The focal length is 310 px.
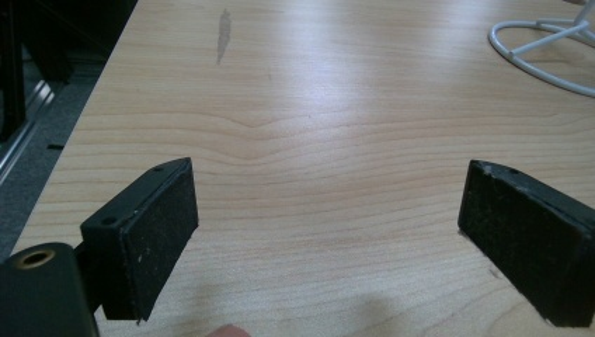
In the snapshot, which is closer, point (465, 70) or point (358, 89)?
point (358, 89)

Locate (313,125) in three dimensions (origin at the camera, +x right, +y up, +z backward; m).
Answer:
(0.009, 0.025, -0.179)

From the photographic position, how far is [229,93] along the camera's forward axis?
190 mm

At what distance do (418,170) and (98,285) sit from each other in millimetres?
149

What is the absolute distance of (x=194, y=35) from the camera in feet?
0.763

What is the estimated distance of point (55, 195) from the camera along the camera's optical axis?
13.0cm

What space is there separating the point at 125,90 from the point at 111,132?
1.44 inches

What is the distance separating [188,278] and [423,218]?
0.106 metres

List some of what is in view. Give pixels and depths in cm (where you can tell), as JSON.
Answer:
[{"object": "base ring", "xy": [539, 54]}, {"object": "dark scuff", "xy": [223, 32], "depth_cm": 24.0}]

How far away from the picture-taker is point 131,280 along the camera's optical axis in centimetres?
6.4

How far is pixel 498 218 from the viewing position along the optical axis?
0.272 ft

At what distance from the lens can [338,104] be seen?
196mm

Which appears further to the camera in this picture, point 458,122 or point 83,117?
point 458,122

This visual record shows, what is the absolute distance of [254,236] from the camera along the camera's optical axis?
5.05 inches

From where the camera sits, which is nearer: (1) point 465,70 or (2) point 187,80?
(2) point 187,80

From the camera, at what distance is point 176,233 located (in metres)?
0.085

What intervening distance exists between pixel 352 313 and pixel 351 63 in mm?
180

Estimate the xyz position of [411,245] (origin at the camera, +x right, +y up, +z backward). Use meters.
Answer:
(0.050, -0.034, -0.134)
